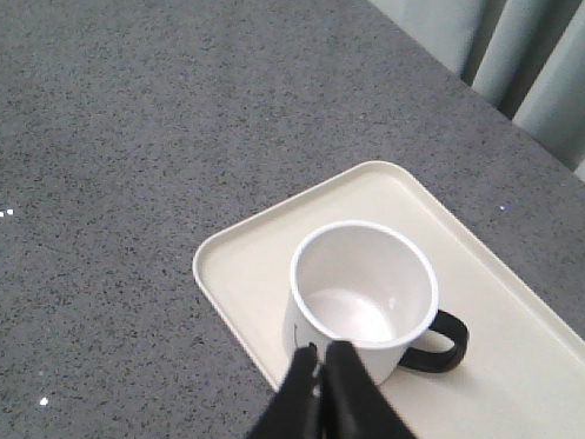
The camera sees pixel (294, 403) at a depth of 9 centimetres.
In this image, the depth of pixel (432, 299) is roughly 35 centimetres.
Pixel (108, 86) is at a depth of 56 centimetres.
